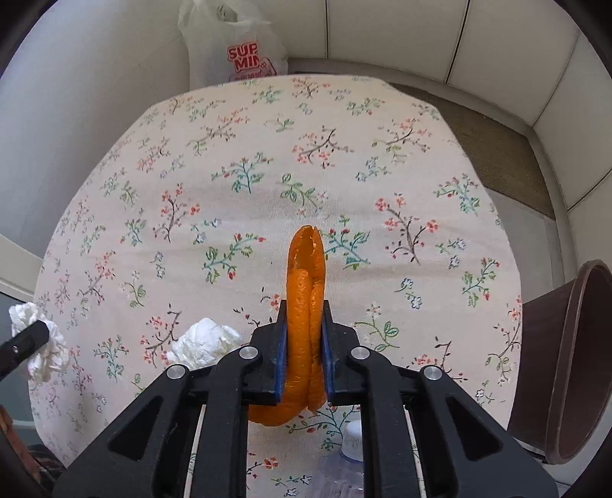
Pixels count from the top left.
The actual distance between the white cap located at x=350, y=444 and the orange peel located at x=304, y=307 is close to 8.3 centimeters.
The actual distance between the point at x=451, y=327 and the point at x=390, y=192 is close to 11.9 centimeters.
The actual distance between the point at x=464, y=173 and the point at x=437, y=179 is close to 3.8 centimeters.
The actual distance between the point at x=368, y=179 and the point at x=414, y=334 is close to 12.9 centimeters.
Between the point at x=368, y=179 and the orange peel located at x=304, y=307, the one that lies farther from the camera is the point at x=368, y=179.
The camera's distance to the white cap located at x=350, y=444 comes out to 9.2 centimeters.
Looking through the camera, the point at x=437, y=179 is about 18.9 centimeters away.
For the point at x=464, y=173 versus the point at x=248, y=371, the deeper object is the point at x=464, y=173.
